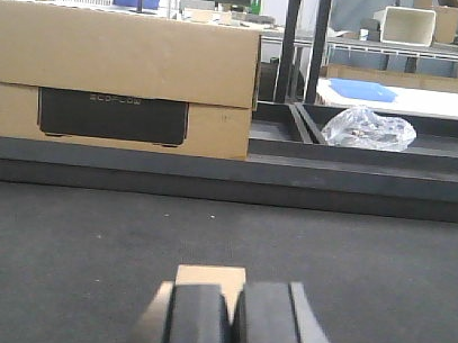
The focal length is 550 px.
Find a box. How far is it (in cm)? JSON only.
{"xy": [60, 73], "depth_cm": 90.9}
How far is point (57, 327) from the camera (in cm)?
59.1
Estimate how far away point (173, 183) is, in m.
0.950
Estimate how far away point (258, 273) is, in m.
0.742
